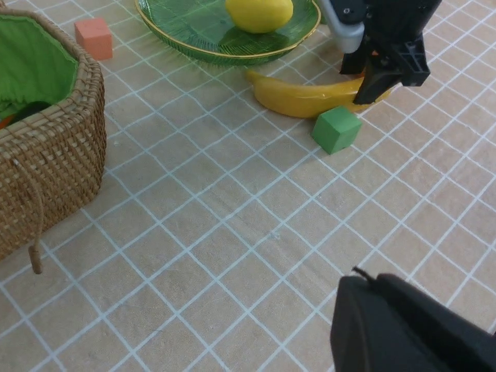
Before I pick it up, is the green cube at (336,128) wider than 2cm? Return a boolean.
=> true
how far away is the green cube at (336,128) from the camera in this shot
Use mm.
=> 520
